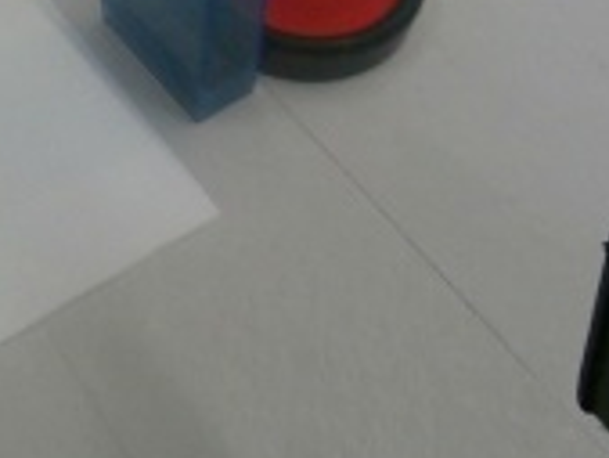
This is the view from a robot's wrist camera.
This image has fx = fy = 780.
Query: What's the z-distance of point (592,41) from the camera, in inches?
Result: 10.2 in
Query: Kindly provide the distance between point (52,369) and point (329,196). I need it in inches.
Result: 3.4 in
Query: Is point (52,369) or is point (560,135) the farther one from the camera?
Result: point (560,135)
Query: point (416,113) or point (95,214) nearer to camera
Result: point (95,214)
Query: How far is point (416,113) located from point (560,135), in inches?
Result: 1.6 in
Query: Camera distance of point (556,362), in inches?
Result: 8.1 in
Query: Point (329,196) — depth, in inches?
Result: 8.6 in
